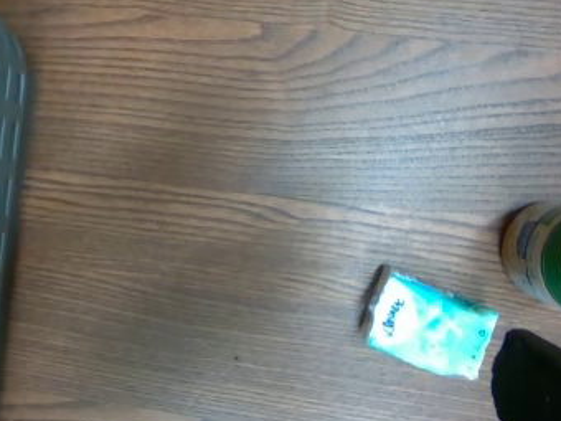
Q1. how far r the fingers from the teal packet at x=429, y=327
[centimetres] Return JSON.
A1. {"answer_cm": 28.5}

